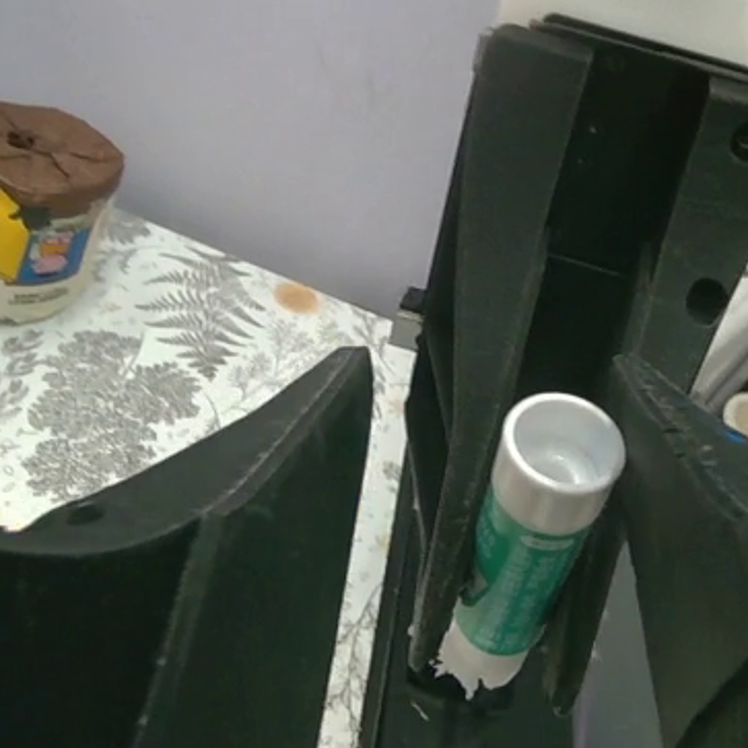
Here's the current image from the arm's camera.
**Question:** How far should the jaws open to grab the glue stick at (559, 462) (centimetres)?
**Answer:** Roughly 1.7 centimetres

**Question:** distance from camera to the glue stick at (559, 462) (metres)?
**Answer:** Roughly 0.127 metres

